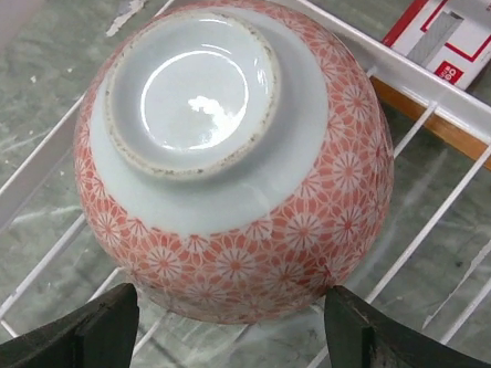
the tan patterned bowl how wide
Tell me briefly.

Around 9.5 cm, I'd say.

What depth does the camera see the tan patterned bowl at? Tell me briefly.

Around 10.6 cm.

